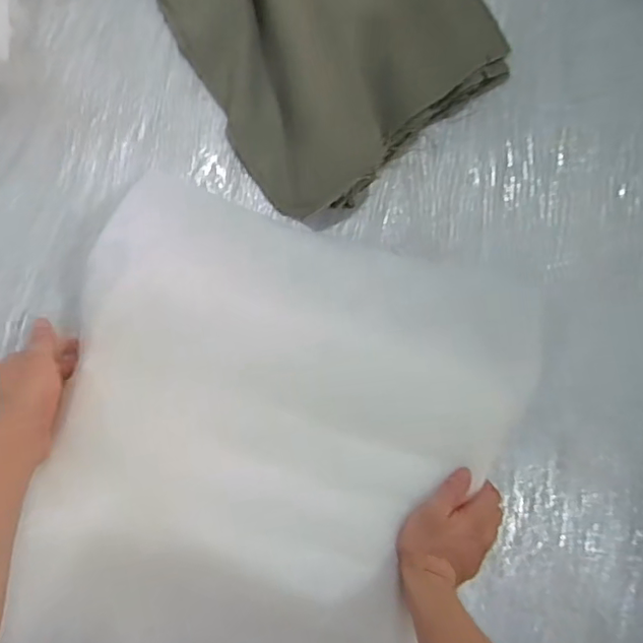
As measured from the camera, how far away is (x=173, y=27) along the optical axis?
2.226 feet

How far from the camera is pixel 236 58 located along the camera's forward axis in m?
0.670

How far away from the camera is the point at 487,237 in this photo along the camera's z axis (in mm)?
747

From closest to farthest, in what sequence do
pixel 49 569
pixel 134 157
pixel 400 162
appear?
pixel 49 569
pixel 134 157
pixel 400 162

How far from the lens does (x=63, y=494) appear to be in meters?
0.528

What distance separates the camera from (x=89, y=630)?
51.3 centimetres

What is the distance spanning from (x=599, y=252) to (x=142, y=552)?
2.173 feet

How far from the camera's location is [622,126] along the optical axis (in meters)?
0.804

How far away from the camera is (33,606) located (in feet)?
1.632

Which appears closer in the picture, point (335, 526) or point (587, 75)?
point (335, 526)

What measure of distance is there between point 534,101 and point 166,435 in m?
0.626

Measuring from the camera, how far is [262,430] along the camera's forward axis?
57.4 cm

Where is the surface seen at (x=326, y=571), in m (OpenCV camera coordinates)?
(0.004, 0.259, 0.590)

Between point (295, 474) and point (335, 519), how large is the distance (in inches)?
2.58

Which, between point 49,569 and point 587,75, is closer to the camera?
point 49,569

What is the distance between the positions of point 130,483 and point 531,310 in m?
0.514

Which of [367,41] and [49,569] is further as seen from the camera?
[367,41]

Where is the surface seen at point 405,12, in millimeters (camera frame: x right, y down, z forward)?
(94, -353, 683)

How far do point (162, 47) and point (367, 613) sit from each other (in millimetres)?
679

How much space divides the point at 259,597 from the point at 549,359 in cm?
44.2

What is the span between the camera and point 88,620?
0.514 m

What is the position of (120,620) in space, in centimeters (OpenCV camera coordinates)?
(-19.2, 28.5, 52.5)

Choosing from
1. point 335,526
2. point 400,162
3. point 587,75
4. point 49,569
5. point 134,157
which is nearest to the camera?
point 49,569
